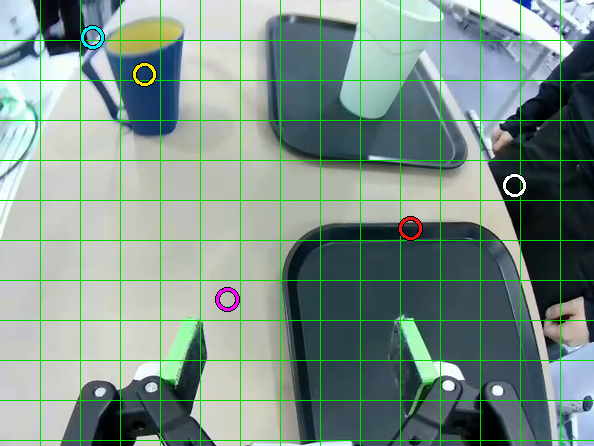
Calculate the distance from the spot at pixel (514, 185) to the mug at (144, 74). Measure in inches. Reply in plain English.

Best guess: 21.5 inches.

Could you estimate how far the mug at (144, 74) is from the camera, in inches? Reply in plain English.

Approximately 10.0 inches.

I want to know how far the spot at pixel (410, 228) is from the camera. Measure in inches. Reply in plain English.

Depth: 12.7 inches.

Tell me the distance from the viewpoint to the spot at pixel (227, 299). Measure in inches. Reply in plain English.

I'd estimate 10.6 inches.

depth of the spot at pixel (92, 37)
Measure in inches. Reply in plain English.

It's 55.1 inches away.

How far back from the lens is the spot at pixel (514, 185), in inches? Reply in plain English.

I'd say 18.6 inches.

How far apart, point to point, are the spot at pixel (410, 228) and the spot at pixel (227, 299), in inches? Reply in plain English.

That's roughly 7.4 inches.

